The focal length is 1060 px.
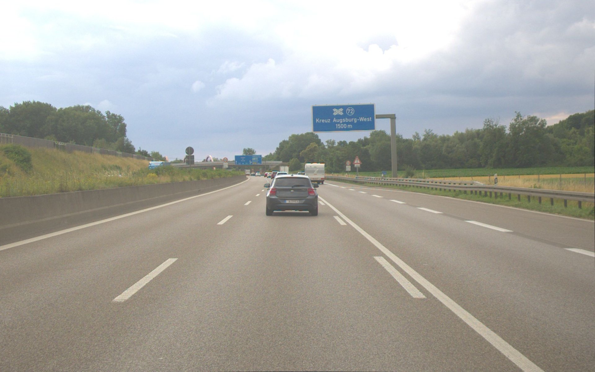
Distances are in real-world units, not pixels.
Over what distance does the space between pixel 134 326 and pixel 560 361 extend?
414 centimetres

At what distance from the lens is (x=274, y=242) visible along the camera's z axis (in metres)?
22.3

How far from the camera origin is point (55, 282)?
14369mm

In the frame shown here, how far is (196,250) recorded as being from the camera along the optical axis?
20102mm

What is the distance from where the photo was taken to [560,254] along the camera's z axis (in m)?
19.1

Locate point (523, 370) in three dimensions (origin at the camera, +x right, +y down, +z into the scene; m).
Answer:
(1.75, 1.44, 8.13)

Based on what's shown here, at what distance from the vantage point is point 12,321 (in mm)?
10647

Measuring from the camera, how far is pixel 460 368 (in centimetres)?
825

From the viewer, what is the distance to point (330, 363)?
27.5 ft

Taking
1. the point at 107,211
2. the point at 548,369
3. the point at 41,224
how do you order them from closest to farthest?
the point at 548,369 < the point at 41,224 < the point at 107,211

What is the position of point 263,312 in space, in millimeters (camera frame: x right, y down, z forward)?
(-342, 1380, 11292)

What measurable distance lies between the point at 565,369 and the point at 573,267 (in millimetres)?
8975

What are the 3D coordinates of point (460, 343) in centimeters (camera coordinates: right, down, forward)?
(148, 143, 951)

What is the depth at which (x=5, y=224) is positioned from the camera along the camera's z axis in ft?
75.5

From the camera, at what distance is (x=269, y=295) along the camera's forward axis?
1298 centimetres

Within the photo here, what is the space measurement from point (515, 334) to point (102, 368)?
3.97m

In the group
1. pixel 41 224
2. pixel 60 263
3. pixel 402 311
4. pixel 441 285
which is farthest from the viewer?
pixel 41 224

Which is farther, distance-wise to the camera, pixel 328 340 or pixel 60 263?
pixel 60 263

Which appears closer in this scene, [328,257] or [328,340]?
[328,340]

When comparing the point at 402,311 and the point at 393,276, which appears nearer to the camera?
the point at 402,311

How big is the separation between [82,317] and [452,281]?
5654mm

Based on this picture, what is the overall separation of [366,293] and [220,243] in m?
9.20

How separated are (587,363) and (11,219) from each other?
17296 millimetres
